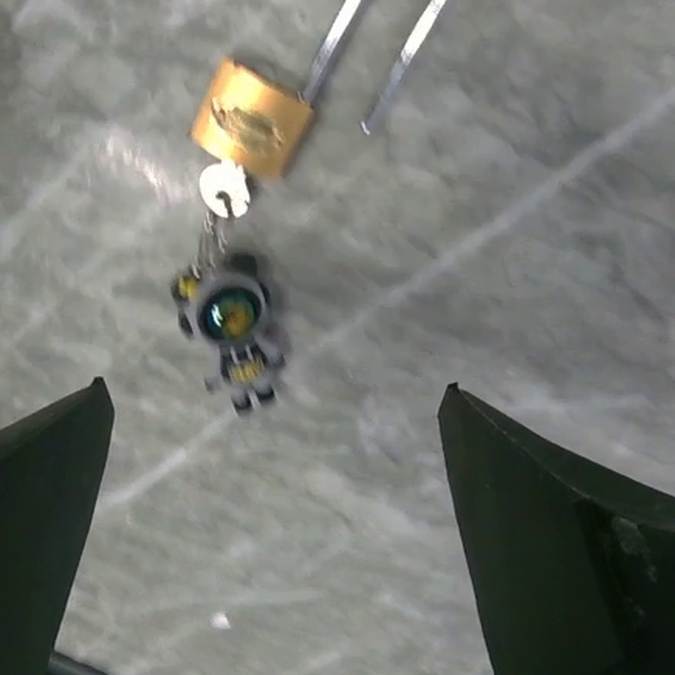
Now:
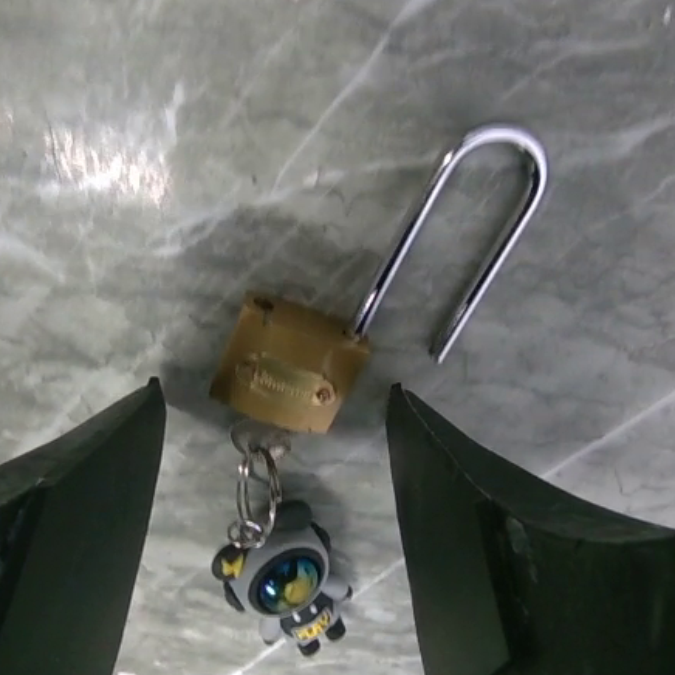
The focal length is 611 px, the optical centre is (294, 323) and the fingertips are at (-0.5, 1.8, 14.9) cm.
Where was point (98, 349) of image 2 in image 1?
[108, 104]
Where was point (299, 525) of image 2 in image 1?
[245, 271]
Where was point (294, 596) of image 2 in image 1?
[234, 328]
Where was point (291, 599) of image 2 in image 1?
[231, 331]
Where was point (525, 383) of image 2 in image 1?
[433, 165]
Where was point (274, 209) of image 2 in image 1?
out of view
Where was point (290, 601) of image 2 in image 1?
[230, 332]
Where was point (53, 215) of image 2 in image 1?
out of view
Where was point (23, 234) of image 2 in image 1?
out of view
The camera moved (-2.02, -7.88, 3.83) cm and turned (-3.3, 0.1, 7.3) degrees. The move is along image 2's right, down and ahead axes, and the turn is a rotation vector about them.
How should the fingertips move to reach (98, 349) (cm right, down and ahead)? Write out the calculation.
In image 1: (108, 104)
Lens distortion: small
Without the rotation = (108, 104) rotated by (3.3, -0.1, -7.3) degrees = (74, 90)
Disparity in y = 90 - 349 = -259 px
Pixels from centre = 90 - 323 = -233 px
Depth = (focal length * move down - pixels from centre * move ahead) / disparity = (611 * (-7.88) - (-233) * 3.83) / (-259) = (-4814.68 - (-892.39)) / (-259) = -3922.29 / (-259) = 15.1 cm
Right of the camera = (x - centre x) * depth / focal length = (98 - 294) * 15.1 / 611 = -4.8 cm
Down from the camera = (y - centre y) * depth / focal length = (349 - 323) * 15.1 / 611 = 0.6 cm
Offset = (right, down, depth) - fingertips = (-4.8, 0.6, 15.1) - (-0.5, 1.8, 14.9) = (-4.3, -1.2, 0.2) cm
Is that point where the fingertips would close? maybe
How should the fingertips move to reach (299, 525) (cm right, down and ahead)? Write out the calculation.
In image 1: (245, 271)
Lens distortion: small
Without the rotation = (245, 271) rotated by (3.3, -0.1, -7.3) degrees = (235, 242)
Disparity in y = 242 - 525 = -283 px
Pixels from centre = 242 - 323 = -81 px
Depth = (focal length * move down - pixels from centre * move ahead) / disparity = (611 * (-7.88) - (-81) * 3.83) / (-283) = (-4814.68 - (-310.23)) / (-283) = -4504.45 / (-283) = 15.9 cm
Right of the camera = (x - centre x) * depth / focal length = (299 - 294) * 15.9 / 611 = 0.1 cm
Down from the camera = (y - centre y) * depth / focal length = (525 - 323) * 15.9 / 611 = 5.3 cm
Offset = (right, down, depth) - fingertips = (0.1, 5.3, 15.9) - (-0.5, 1.8, 14.9) = (0.6, 3.5, 1.0) cm
Is that point where the fingertips would close? no
